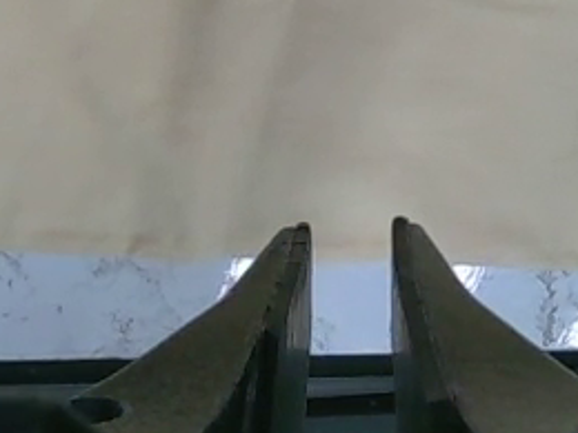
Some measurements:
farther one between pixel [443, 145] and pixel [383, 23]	pixel [443, 145]
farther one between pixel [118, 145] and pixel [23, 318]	pixel [23, 318]
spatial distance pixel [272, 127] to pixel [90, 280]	88 millimeters
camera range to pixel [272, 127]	274 millimeters
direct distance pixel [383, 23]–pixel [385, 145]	48 millimeters
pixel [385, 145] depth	289 millimeters
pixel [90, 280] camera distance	310 millimeters
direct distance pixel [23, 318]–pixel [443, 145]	158 millimeters
